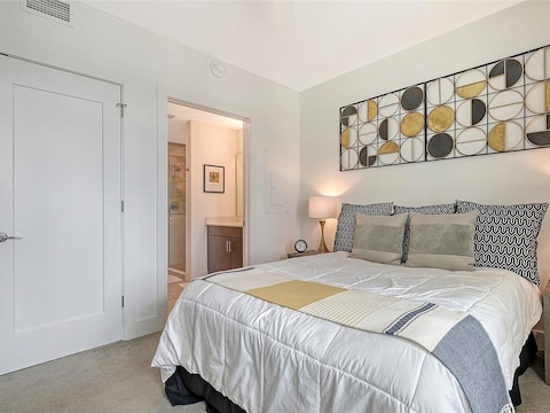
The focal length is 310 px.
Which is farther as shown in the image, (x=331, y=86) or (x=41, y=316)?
(x=331, y=86)

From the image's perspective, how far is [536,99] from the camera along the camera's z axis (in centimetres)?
212

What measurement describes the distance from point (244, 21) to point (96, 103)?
1.35m

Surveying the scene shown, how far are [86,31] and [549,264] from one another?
3.87 metres

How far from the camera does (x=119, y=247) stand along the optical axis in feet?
8.95

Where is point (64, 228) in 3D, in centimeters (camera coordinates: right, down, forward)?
(-154, 17, 250)

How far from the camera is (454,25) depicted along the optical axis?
254 cm

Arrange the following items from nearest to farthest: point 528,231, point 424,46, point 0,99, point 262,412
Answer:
1. point 262,412
2. point 528,231
3. point 0,99
4. point 424,46

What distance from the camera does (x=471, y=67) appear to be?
8.12 feet

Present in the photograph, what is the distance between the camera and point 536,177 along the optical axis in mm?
2129

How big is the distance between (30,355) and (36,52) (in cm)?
210

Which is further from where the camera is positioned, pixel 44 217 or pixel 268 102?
pixel 268 102

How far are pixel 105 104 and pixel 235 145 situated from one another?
292 cm

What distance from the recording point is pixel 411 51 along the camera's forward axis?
2.88 metres

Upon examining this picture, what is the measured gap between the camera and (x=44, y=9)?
2.39m

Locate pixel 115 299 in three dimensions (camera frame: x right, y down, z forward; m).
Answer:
(-1.28, 0.76, 2.70)

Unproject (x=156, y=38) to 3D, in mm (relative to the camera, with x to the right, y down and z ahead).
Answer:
(-1031, -1488, 2902)

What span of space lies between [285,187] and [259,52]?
5.08 ft

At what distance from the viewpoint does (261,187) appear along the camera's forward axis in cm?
371

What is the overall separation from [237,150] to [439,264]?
4.12 m

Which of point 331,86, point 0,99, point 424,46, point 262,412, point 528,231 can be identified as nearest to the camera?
point 262,412

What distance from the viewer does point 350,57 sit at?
3.18 m

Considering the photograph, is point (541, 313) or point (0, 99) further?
point (0, 99)
